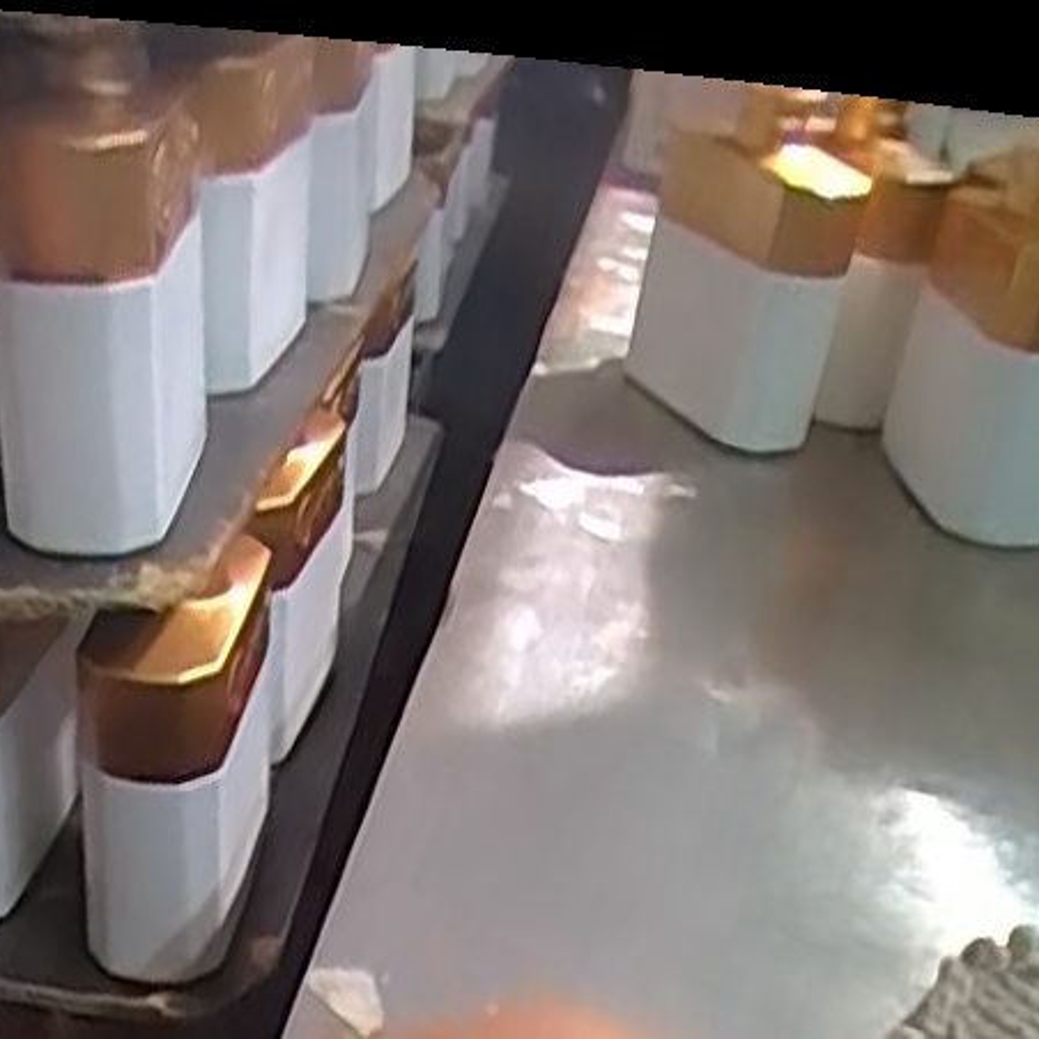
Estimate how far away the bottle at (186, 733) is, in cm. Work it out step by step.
Edge pixels: (248, 535), (124, 979)
True span: about 17.4 cm
Span in pixels = sqrt((248 - 124)^2 + (979 - 535)^2) = 461 px
Focal length: about 1580 px
Depth = focal length * true span / span in pixels = 1580 * 17.4 / 461 = 59.6 cm
